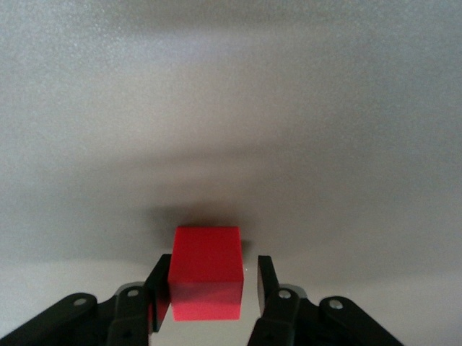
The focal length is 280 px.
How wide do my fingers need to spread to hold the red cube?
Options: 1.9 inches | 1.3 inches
1.3 inches
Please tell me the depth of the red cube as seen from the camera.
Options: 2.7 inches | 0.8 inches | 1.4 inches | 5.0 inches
5.0 inches
